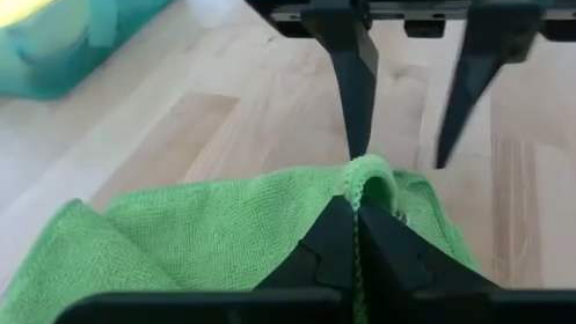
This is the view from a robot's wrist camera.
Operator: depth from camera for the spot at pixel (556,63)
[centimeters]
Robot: roughly 29.2 cm
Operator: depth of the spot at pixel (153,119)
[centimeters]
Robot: roughly 29.3 cm
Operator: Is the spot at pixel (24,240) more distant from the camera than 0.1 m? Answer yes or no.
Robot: yes
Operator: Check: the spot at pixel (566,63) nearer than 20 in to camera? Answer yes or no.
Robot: yes
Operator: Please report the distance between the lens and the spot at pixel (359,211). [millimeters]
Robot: roughly 93 mm
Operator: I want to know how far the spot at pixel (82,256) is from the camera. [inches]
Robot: roughly 7.2 in
